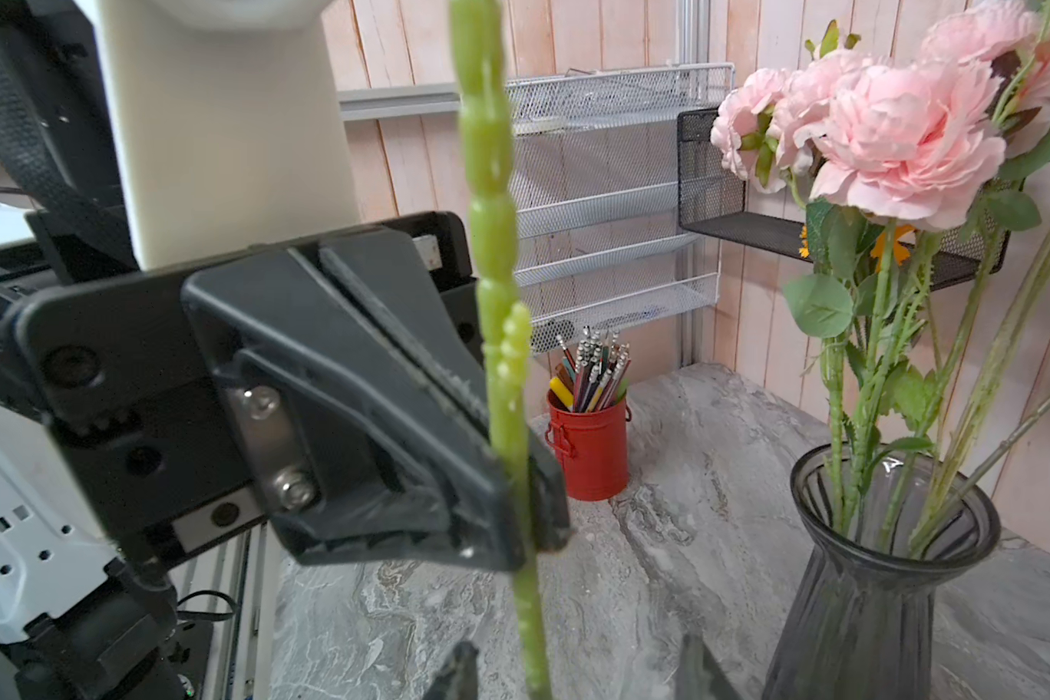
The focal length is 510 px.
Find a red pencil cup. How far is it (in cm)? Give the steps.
Location: (589, 437)
Edge pixels: (587, 500), (588, 412)
Size in the image = sqrt((588 - 587)^2 + (500 - 412)^2) = 88 px
Actual size: about 11.0 cm
Distance from the camera = focal length * actual size / size in the image = 510 * 11.0 / 88 = 63.8 cm
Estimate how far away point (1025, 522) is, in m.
0.519
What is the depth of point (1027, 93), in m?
0.245
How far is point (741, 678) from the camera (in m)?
0.425
